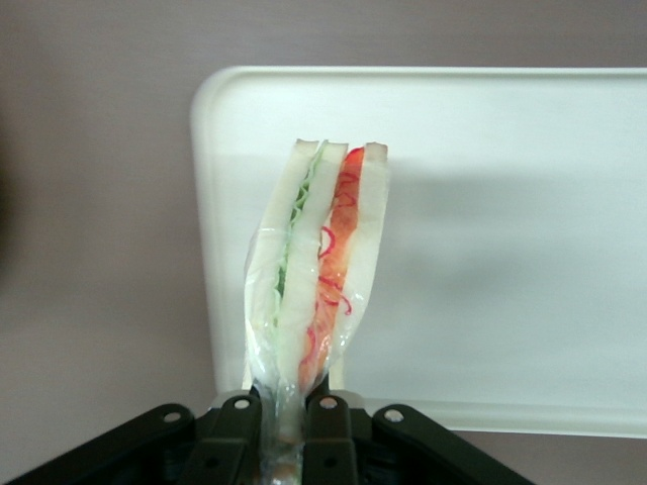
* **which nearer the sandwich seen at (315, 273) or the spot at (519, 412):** the sandwich seen at (315, 273)
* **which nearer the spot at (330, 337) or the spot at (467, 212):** the spot at (330, 337)
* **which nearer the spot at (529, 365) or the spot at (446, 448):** the spot at (446, 448)
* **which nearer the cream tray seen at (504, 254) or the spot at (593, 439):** the cream tray seen at (504, 254)
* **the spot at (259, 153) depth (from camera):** 26.1 centimeters
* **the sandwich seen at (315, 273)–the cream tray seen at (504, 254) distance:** 17.4 centimeters
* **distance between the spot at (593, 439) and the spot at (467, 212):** 22.6 centimeters
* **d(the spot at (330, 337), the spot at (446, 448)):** 5.9 centimeters
